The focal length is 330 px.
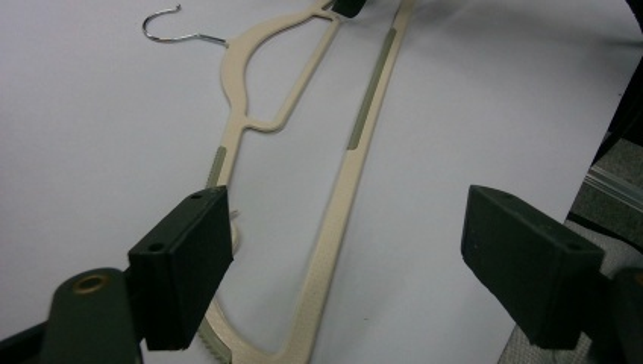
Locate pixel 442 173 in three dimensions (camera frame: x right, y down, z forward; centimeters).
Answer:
(7.7, -0.5, 21.0)

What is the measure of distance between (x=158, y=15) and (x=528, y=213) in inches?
12.65

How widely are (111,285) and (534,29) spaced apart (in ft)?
1.282

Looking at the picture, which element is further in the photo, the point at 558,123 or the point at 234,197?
the point at 558,123

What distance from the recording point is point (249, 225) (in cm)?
18.0

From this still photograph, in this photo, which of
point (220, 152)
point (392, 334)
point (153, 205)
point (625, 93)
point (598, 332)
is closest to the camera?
point (598, 332)

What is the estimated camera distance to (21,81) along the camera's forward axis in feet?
0.753

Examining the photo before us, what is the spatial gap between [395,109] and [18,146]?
24.3cm

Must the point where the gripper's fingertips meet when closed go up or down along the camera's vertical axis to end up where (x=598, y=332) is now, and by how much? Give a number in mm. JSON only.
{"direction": "down", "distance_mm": 22}

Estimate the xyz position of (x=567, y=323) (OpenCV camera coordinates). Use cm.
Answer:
(5.1, 2.9, 6.8)

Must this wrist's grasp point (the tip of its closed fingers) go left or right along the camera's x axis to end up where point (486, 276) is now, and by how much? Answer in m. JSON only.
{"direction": "right", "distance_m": 0.035}

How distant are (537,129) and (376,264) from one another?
0.167 meters

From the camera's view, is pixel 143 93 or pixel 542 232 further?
pixel 143 93

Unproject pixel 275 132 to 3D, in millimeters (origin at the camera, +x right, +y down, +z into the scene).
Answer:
(-31, -33, 218)

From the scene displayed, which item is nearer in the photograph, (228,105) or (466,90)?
(228,105)

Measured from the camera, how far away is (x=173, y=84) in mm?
238

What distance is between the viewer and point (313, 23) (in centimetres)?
29.5

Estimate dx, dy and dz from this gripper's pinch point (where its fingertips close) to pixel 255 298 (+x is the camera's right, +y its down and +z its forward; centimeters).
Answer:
(-4.1, 4.8, 4.5)

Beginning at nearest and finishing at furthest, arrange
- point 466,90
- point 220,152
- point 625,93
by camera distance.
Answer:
point 220,152, point 466,90, point 625,93

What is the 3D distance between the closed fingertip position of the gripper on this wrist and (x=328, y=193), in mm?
82

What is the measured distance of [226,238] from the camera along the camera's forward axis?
3.70 inches

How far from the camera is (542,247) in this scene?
7.0 cm

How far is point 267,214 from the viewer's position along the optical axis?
0.604 ft

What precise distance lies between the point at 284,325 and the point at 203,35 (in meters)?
0.237

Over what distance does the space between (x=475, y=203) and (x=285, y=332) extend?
104 mm

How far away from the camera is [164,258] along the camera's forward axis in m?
0.065

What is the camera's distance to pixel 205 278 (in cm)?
8.0
